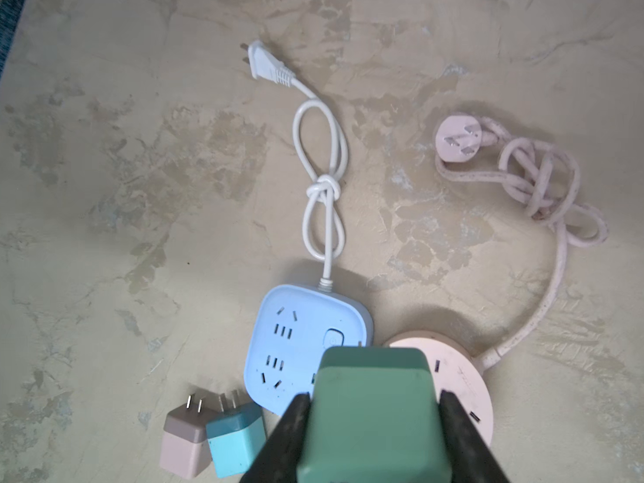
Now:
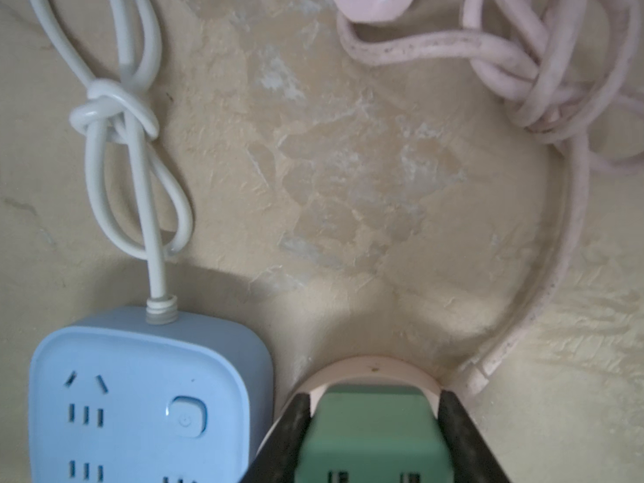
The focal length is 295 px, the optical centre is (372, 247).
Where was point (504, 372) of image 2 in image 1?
[513, 359]
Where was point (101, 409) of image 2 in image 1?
[291, 329]
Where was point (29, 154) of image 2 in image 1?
[271, 201]
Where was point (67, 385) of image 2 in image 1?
[277, 313]
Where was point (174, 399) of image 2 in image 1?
[328, 329]
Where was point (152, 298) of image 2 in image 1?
[323, 277]
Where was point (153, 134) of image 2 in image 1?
[336, 199]
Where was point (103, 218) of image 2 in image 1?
[306, 235]
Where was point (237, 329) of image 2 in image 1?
[359, 303]
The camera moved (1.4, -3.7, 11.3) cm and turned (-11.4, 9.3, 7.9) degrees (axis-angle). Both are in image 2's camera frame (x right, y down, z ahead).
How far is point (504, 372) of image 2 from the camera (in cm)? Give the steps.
Same point in image 1: (513, 359)
Lens distortion: small, but non-square pixels can throw off triangulation
Depth by eye ≈ 14.3 cm
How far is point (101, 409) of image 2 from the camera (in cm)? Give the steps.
Same point in image 1: (291, 329)
Lens distortion: small, but non-square pixels can throw off triangulation
Depth by eye ≈ 12.4 cm
